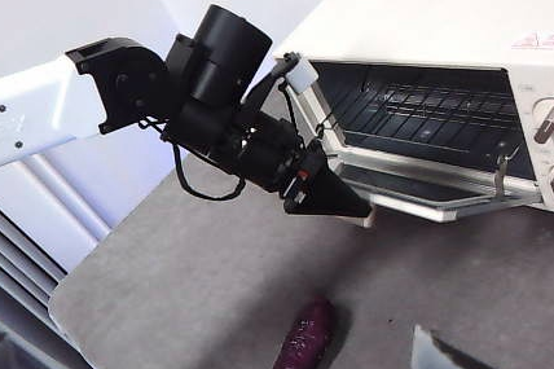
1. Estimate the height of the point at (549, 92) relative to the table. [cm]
17.6 centimeters
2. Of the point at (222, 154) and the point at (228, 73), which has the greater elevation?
the point at (228, 73)
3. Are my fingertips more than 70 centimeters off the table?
no
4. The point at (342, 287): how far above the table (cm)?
0.0 centimeters
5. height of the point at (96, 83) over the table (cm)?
36.0 centimeters
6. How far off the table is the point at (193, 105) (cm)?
28.9 centimeters
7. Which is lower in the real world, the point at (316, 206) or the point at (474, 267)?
the point at (474, 267)
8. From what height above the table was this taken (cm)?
50.4 centimeters
